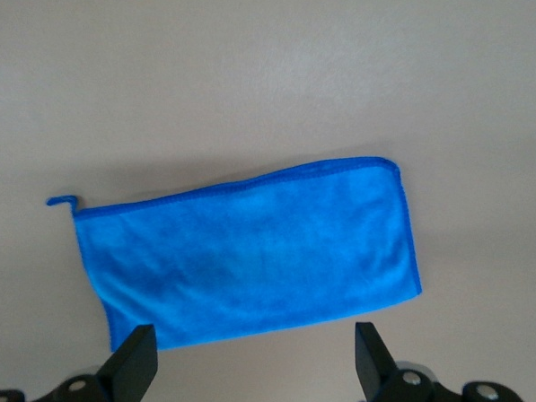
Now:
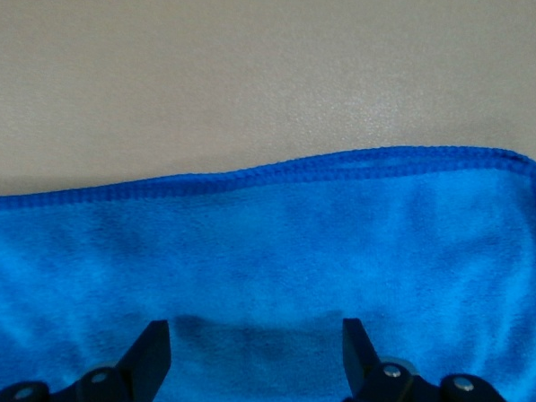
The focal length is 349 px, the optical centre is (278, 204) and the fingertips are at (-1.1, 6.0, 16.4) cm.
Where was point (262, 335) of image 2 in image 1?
[270, 257]
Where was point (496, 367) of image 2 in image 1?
[386, 262]
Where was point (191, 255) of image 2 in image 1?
[232, 222]
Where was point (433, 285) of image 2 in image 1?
[351, 225]
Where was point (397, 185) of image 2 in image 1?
[329, 179]
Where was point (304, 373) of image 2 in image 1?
[293, 274]
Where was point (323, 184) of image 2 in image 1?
[292, 182]
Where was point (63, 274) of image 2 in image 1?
[170, 236]
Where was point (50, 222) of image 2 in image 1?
[162, 212]
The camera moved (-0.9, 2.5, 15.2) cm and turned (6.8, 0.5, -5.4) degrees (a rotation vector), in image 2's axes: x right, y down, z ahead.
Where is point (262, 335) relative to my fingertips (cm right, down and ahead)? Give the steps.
Match in image 1: (270, 257)
Lens distortion: small
Corrected for the turn = (270, 257) rotated by (-6.8, -0.5, 5.4) degrees = (260, 299)
Parallax in y = 299 - 335 = -36 px
Pixels from centre = 299 - 204 = 95 px
Depth = (focal length * move down - pixels from centre * move ahead) / parallax = (349 * 2.5 - 95 * 15.2) / (-36) = (872.5 - 1444) / (-36) = -571.5 / (-36) = 15.9 cm
Right of the camera = (x - centre x) * depth / focal length = (262 - 278) * 15.9 / 349 = -0.7 cm
Down from the camera = (y - centre y) * depth / focal length = (335 - 204) * 15.9 / 349 = 6.0 cm
From the fingertips = (right, down, depth) - fingertips = (-0.7, 6.0, 15.9) - (-1.1, 6.0, 16.4) = (0.4, 0.0, -0.5) cm
Would the fingertips close on that exact spot? yes
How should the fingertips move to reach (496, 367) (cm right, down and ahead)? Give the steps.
Match in image 1: (386, 262)
Lens distortion: small
Corrected for the turn = (386, 262) rotated by (-6.8, -0.5, 5.4) degrees = (378, 316)
Parallax in x = 378 - 496 = -118 px
Pixels from centre = 378 - 278 = 100 px
Depth = (focal length * move right - pixels from centre * move ahead) / parallax = (349 * (-0.9) - 100 * 15.2) / (-118) = (-314.1 - 1520) / (-118) = -1834.1 / (-118) = 15.5 cm
Right of the camera: about 9.8 cm
Down from the camera: about 7.4 cm
From the fingertips = (right, down, depth) - fingertips = (9.8, 7.4, 15.5) - (-1.1, 6.0, 16.4) = (10.9, 1.4, -0.9) cm
Would the fingertips close on that exact spot? no
